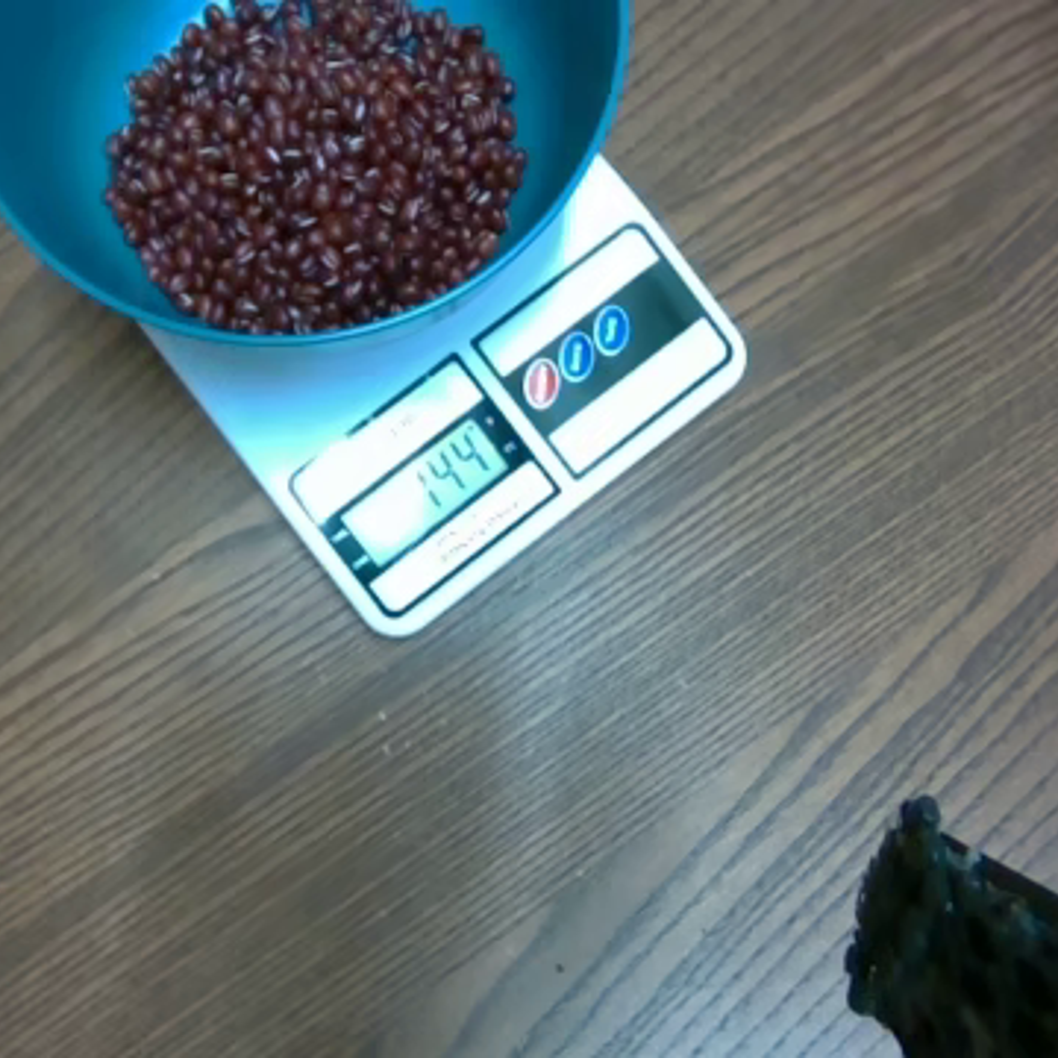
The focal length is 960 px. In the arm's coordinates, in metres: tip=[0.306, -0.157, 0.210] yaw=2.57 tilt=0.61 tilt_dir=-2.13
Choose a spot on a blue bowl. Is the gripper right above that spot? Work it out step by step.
Blue bowl: at (48, 57)
Going straight down, the gripper lands at: (426, 737)
Offset right in the image ≈ -0.107 m
Offset up in the image ≈ 0.188 m
Image right, in the arm's axes = (cos(yaw), sin(yaw)) = (cos(2.57), sin(2.57)) = (-0.841, 0.541)
Image up, in the arm's axes = (-sin(yaw), cos(yaw)) = (-0.541, -0.841)
Move = offset right × image right + offset up × image up = -0.107 × (-0.841, 0.541) + 0.188 × (-0.541, -0.841) = (-0.012, -0.216) m
Goal = tip + move = (0.306, -0.157) + (-0.012, -0.216) = (0.294, -0.373) m
Distance to move = √((-0.012)² + (-0.216)²) = 0.216 m
Lined up (within 0.02 m)? 0.216 ≥ 0.02, so no
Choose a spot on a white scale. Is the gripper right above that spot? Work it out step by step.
White scale: at (427, 439)
Going straight down, the gripper lands at: (426, 737)
Offset right in the image ≈ -0.001 m
Offset up in the image ≈ 0.093 m
Image right, in the arm's axes = (cos(yaw), sin(yaw)) = (cos(2.57), sin(2.57)) = (-0.841, 0.541)
Image up, in the arm's axes = (-sin(yaw), cos(yaw)) = (-0.541, -0.841)
Move = offset right × image right + offset up × image up = -0.001 × (-0.841, 0.541) + 0.093 × (-0.541, -0.841) = (-0.049, -0.079) m
Goal = tip + move = (0.306, -0.157) + (-0.049, -0.079) = (0.257, -0.236) m
Distance to move = √((-0.049)² + (-0.079)²) = 0.093 m
Lined up (within 0.02 m)? 0.093 ≥ 0.02, so no
